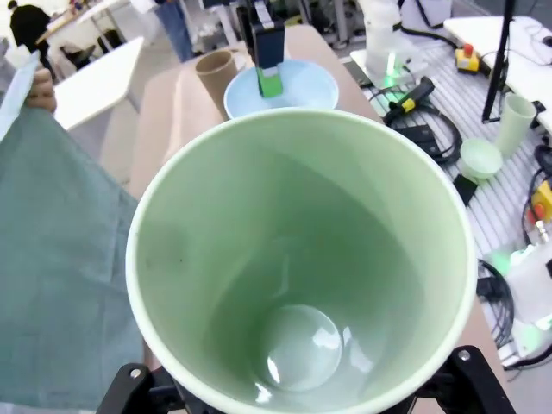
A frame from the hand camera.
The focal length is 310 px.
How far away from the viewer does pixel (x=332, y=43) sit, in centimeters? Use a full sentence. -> From where the picture was taken, pixel (x=332, y=43) is about 232.5 cm away.
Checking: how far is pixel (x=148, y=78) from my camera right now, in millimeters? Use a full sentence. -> The distance between the lens and pixel (x=148, y=78) is 2741 mm.
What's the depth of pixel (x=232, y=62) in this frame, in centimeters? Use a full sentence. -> From the lens, pixel (x=232, y=62) is about 58.7 cm away.
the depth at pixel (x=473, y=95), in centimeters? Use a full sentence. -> In this image, the depth of pixel (x=473, y=95) is roughly 80.0 cm.
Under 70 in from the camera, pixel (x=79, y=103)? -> Yes
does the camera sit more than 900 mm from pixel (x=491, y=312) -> No
